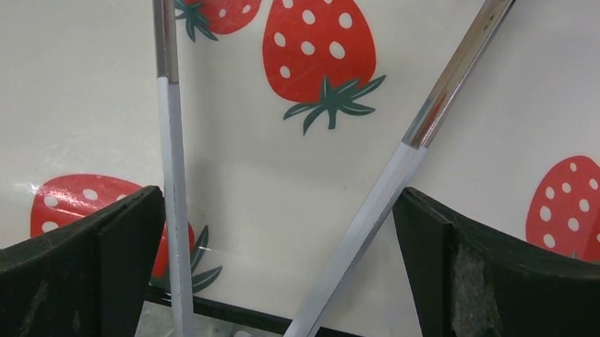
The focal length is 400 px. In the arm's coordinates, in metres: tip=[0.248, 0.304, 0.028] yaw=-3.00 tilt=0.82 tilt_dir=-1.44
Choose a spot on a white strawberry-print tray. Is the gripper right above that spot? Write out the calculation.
White strawberry-print tray: at (325, 12)
Where the gripper would land: (279, 188)
Gap right in the image ≈ 0.019 m
Gap up in the image ≈ 0.073 m
Image right, in the arm's axes = (cos(yaw), sin(yaw)) = (cos(-3.00), sin(-3.00)) = (-0.990, -0.141)
Image up, in the arm's axes = (-sin(yaw), cos(yaw)) = (0.141, -0.990)
Move = gap right * image right + gap up * image up = 0.019 * (-0.990, -0.141) + 0.073 * (0.141, -0.990) = (-0.009, -0.075) m
New position = tip + move = (0.248, 0.304) + (-0.009, -0.075) = (0.239, 0.229) m
Distance to move = sqrt((-0.009)^2 + (-0.075)^2) = 0.076 m
Lined up (within 0.02 m)? 0.076 >= 0.02, so no
